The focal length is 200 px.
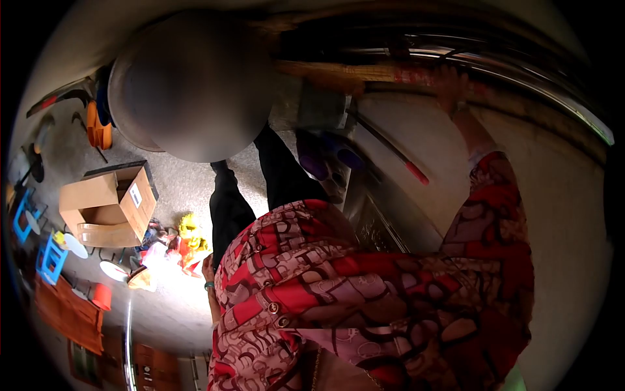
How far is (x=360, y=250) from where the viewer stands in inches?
9.61

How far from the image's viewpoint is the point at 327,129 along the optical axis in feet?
3.48

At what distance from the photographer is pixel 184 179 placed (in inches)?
38.70

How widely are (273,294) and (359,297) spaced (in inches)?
3.32

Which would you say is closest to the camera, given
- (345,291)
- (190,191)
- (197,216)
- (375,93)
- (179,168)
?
(345,291)

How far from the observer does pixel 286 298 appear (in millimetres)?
177

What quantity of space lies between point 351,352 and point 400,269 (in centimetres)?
9.7

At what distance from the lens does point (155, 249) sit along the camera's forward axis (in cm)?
100.9

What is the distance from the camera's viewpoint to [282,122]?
98.1 cm

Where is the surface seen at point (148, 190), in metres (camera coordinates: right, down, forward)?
(-0.905, -0.028, 0.824)

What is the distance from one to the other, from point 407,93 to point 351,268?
708 millimetres

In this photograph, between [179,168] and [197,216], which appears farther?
[197,216]

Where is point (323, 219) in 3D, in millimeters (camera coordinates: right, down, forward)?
(19, 46, 389)

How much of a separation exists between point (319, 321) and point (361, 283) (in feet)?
0.16

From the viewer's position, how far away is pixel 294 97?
90.7cm

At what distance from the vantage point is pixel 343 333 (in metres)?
0.11

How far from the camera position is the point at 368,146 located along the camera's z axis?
1051 millimetres

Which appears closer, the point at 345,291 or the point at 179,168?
the point at 345,291

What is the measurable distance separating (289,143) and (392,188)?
0.59 meters

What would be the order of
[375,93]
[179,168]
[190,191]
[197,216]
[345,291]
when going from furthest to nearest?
[197,216], [190,191], [179,168], [375,93], [345,291]

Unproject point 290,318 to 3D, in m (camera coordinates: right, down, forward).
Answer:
(-0.020, 0.107, 0.150)

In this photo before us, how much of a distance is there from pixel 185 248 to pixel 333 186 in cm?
109.9
